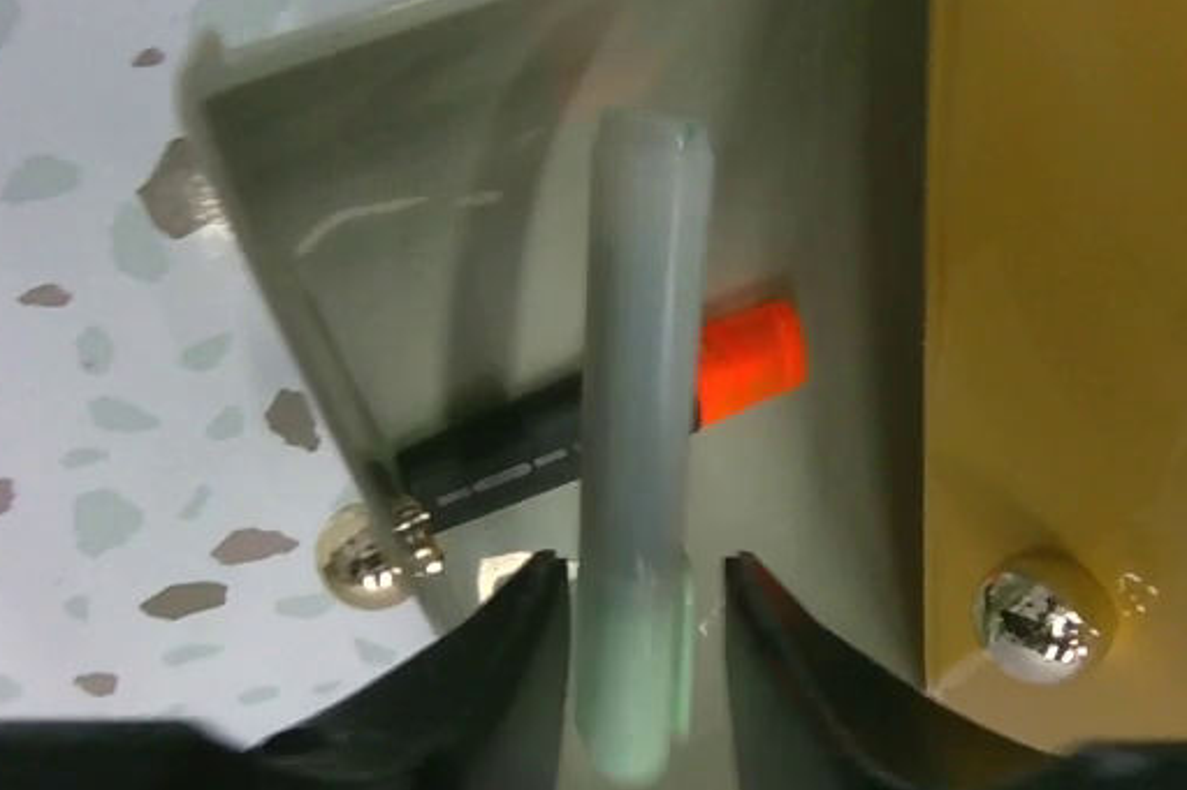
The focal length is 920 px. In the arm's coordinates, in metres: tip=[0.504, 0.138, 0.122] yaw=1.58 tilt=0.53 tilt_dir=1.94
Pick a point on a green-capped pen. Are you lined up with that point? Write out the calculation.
Green-capped pen: pixel (647, 346)
Going straight down, the gripper lands at: (454, 305)
Offset right in the image ~ -0.001 m
Offset up in the image ~ 0.044 m (measured parallel to the ground, though from here the point appears below the landing spot)
Image right, in the arm's axes = (cos(yaw), sin(yaw)) = (cos(1.58), sin(1.58)) = (-0.009, 1.000)
Image up, in the arm's axes = (-sin(yaw), cos(yaw)) = (-1.000, -0.009)
Move = offset right * image right + offset up * image up = -0.001 * (-0.009, 1.000) + 0.044 * (-1.000, -0.009) = (-0.044, -0.001) m
Goal = tip + move = (0.504, 0.138) + (-0.044, -0.001) = (0.460, 0.137) m
Length of the move = sqrt((-0.044)**2 + (-0.001)**2) = 0.044 m
Lined up (within 0.02 m)? 0.044 >= 0.02, so no
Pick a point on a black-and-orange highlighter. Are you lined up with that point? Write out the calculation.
Black-and-orange highlighter: pixel (490, 457)
Going straight down, the gripper lands at: (454, 305)
Offset right in the image ~ -0.004 m
Offset up in the image ~ -0.023 m
Image right, in the arm's axes = (cos(yaw), sin(yaw)) = (cos(1.58), sin(1.58)) = (-0.009, 1.000)
Image up, in the arm's axes = (-sin(yaw), cos(yaw)) = (-1.000, -0.009)
Move = offset right * image right + offset up * image up = -0.004 * (-0.009, 1.000) + (-0.023) * (-1.000, -0.009) = (0.023, -0.004) m
Goal = tip + move = (0.504, 0.138) + (0.023, -0.004) = (0.527, 0.134) m
Length of the move = sqrt(0.023**2 + (-0.004)**2) = 0.023 m
Lined up (within 0.02 m)? 0.023 >= 0.02, so no
